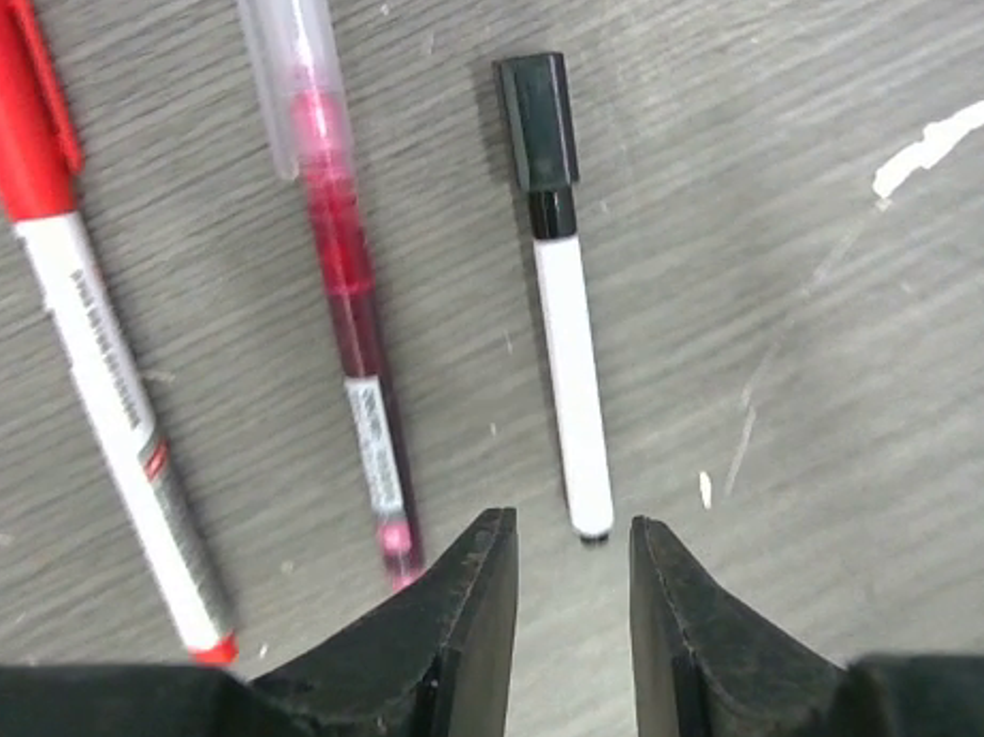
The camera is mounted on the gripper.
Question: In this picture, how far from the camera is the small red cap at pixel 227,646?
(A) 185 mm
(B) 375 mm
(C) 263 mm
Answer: A

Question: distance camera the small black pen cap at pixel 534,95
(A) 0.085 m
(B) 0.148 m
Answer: B

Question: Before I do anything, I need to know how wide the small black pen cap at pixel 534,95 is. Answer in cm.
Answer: 1.1 cm

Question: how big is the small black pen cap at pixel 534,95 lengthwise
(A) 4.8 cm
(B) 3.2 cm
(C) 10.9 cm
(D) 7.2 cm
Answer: B

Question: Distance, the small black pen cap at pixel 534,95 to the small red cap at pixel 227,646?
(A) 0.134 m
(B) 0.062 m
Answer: A

